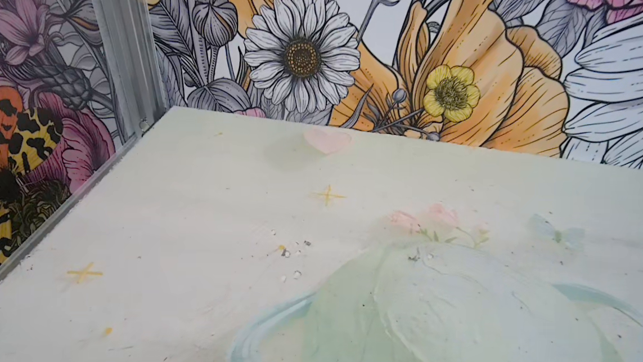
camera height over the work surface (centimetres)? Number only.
20.4
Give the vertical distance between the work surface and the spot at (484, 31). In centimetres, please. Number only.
10.3
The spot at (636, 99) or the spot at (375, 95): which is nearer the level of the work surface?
spot at (375, 95)
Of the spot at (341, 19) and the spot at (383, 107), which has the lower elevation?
spot at (383, 107)
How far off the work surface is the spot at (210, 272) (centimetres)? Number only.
0.0
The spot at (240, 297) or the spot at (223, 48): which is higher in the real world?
spot at (223, 48)
